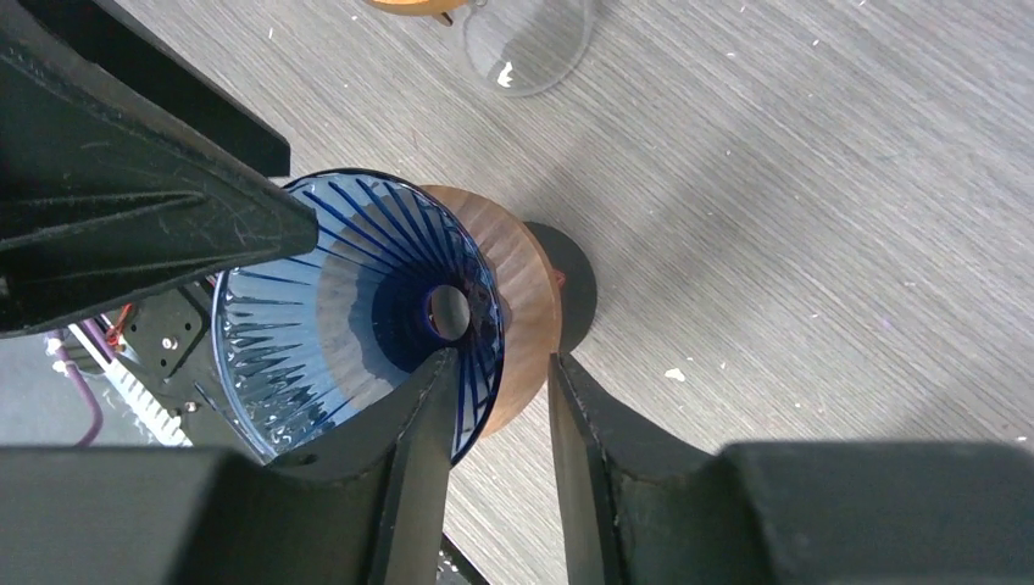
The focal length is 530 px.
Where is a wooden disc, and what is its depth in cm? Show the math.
Position in the image: (507, 244)
Edges: (481, 196), (529, 401)
Apparent size = sqrt((529 - 481)**2 + (401 - 196)**2) = 211 px
Actual size ~ 7.7 cm
Depth = focal length * actual size / apparent size = 530 * 7.7 / 211 = 19.3 cm
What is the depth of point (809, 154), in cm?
28.5
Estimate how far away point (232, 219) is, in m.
0.139
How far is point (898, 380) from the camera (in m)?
0.280
